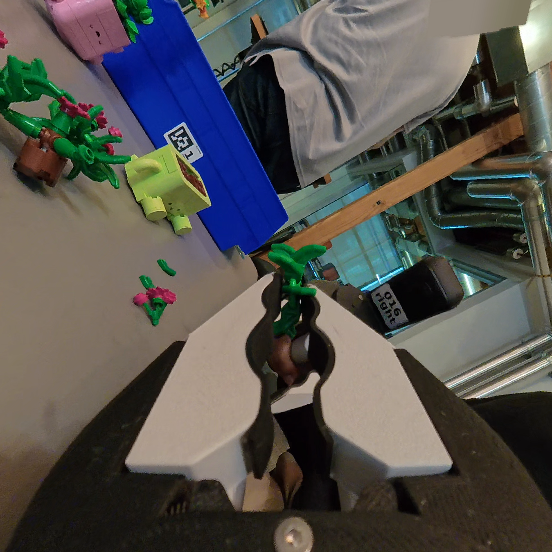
the depth at the surface at (535, 210)? 96.8 inches
the depth at the surface at (131, 260)? 8.5 inches
the depth at the surface at (184, 120)? 16.4 inches
the depth at the surface at (68, 39)? 12.6 inches
the depth at the surface at (262, 228)? 17.7 inches
the depth at the surface at (35, 522)? 2.1 inches
What's the distance to the surface at (315, 299) from the camera position? 4.6 inches
Roughly how far is the surface at (315, 299) from the surface at (262, 228) in the actual scene? 13.4 inches
